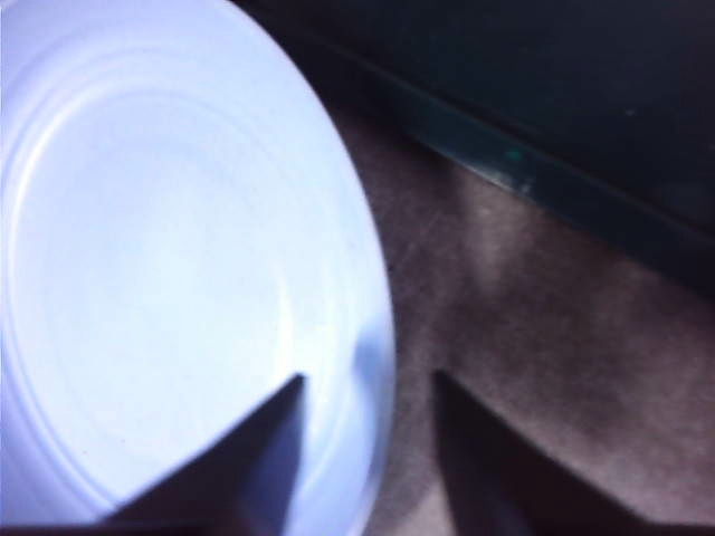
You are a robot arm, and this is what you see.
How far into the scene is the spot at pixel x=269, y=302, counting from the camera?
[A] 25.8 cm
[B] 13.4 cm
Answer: B
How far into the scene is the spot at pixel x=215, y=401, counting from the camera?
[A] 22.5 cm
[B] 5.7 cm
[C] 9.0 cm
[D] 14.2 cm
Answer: D
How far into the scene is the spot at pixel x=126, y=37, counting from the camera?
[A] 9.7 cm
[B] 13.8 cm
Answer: B
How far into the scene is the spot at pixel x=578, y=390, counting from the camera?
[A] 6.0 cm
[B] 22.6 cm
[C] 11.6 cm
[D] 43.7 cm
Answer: C
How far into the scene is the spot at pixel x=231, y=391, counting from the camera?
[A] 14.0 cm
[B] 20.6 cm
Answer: A
